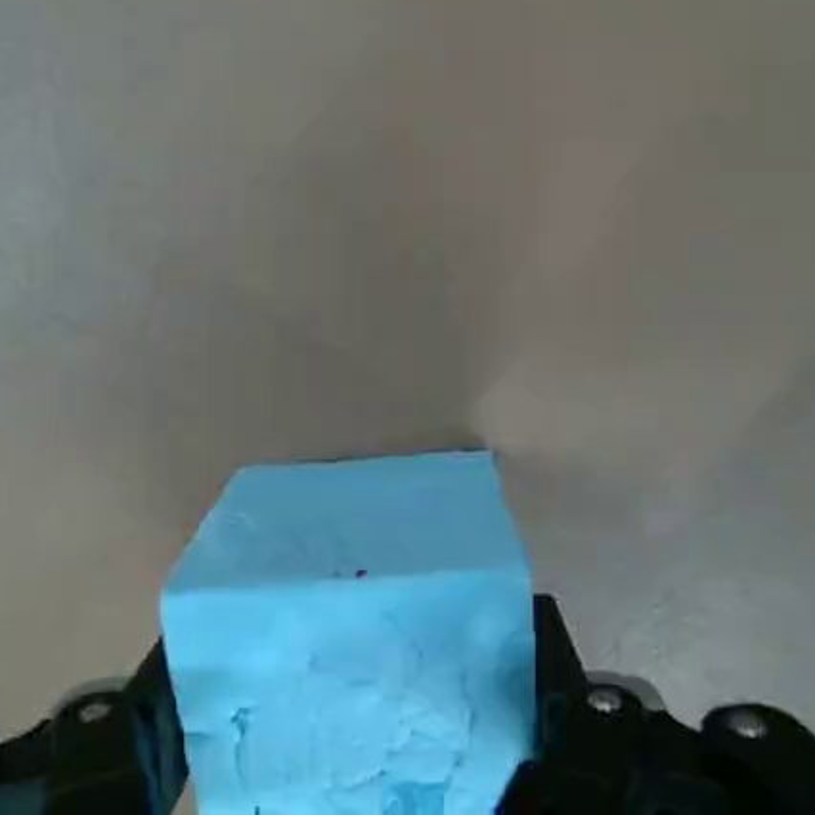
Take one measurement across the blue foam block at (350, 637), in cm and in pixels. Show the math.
Actual size: about 5.8 cm
Edge pixels: (164, 645), (531, 630)
Apparent size = sqrt((531 - 164)^2 + (645 - 630)^2) = 367 px
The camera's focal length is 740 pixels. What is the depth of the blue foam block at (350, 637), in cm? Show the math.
Depth = focal length * actual size / apparent size = 740 * 5.8 / 367 = 11.7 cm
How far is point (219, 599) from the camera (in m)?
0.116
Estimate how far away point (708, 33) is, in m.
0.155
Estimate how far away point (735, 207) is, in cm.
16.2
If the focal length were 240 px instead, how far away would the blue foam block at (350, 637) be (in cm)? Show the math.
Depth = focal length * actual size / apparent size = 240 * 5.8 / 367 = 3.8 cm
